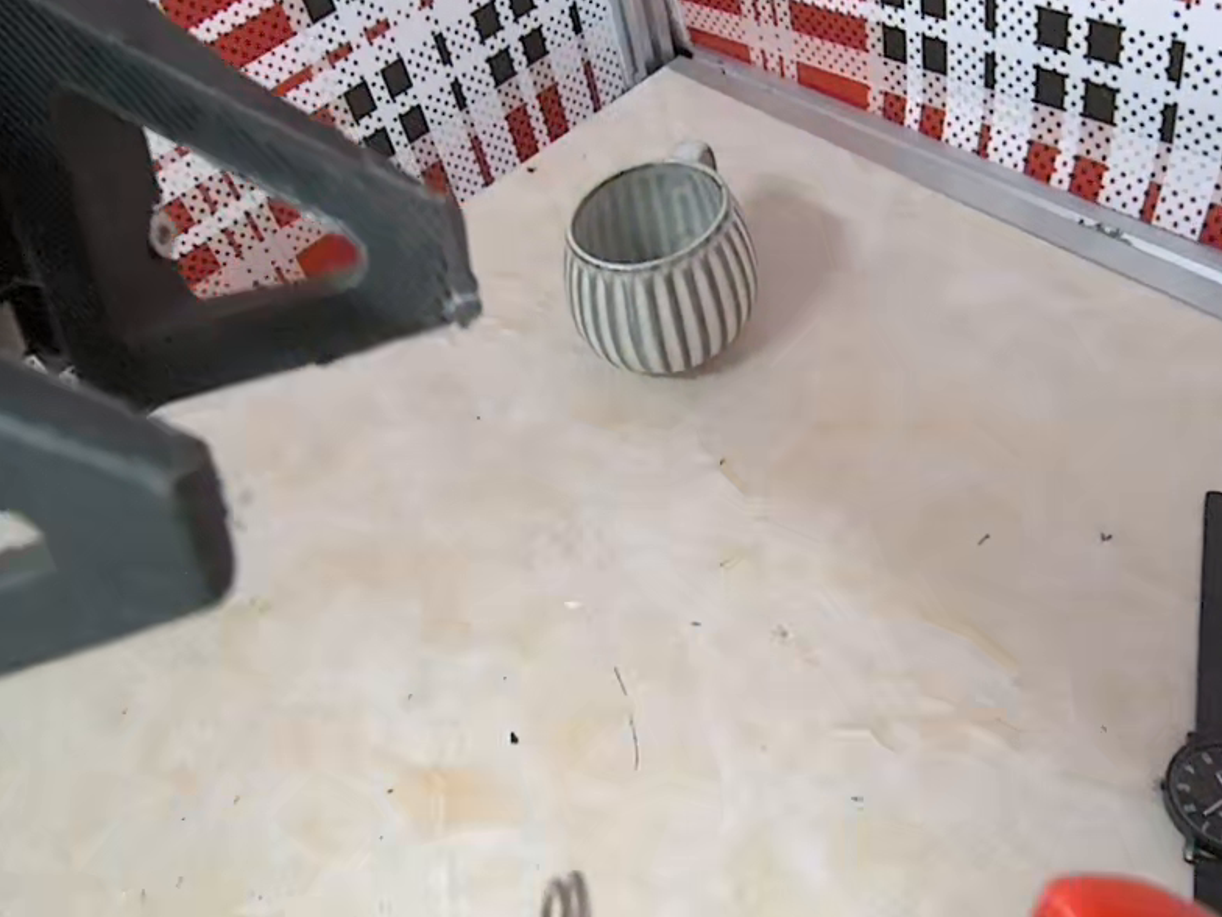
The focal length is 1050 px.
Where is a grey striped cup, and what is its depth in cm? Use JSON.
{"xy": [658, 269], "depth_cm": 50.8}
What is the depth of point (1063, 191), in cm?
61.6
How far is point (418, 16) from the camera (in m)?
0.729
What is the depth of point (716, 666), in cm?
45.4
